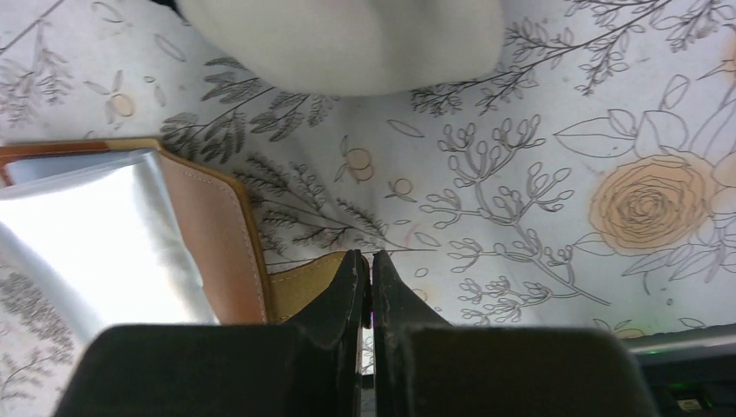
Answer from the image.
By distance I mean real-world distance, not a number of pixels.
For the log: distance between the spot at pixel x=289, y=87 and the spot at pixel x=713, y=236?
159 mm.
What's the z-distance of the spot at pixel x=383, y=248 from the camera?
163 mm.
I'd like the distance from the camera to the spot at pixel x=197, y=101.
145 mm.
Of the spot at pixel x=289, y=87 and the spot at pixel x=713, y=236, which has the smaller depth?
The spot at pixel x=289, y=87.
